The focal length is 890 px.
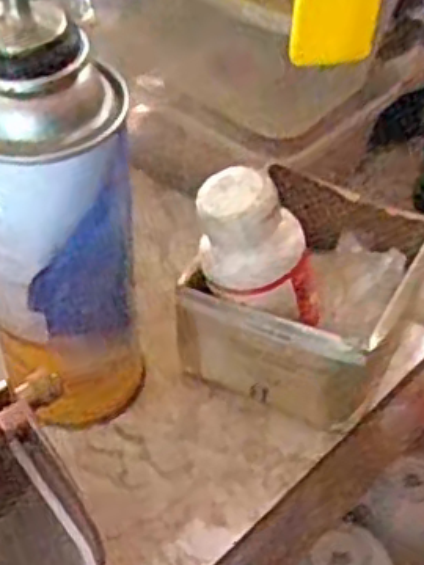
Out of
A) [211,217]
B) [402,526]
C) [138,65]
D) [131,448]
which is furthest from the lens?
[402,526]

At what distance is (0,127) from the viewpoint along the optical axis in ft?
1.058

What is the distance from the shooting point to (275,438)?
0.420 metres

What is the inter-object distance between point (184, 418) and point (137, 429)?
0.078 ft

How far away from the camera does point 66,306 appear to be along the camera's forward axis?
1.212 feet

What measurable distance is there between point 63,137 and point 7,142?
20 millimetres

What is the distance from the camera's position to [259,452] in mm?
415

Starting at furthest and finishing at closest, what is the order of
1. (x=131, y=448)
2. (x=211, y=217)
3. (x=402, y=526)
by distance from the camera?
(x=402, y=526) > (x=131, y=448) > (x=211, y=217)

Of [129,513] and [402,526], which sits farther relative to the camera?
[402,526]

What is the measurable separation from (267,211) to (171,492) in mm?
135

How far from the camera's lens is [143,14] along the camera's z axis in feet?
1.713

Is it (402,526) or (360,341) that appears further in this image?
(402,526)

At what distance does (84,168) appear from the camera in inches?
12.91

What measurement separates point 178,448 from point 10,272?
119mm

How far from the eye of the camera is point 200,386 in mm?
444

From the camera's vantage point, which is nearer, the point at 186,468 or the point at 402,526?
the point at 186,468

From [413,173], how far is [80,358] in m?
0.243

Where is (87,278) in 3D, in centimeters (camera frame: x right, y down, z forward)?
(-5.1, -0.1, 37.1)

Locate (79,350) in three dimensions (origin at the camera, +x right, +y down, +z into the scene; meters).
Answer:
(-0.059, 0.031, 0.395)

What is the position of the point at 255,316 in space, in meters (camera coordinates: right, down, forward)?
(0.019, 0.015, 0.390)

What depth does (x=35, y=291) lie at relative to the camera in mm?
356

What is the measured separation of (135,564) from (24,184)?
0.165 metres

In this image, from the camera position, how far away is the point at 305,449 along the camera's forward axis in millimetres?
417
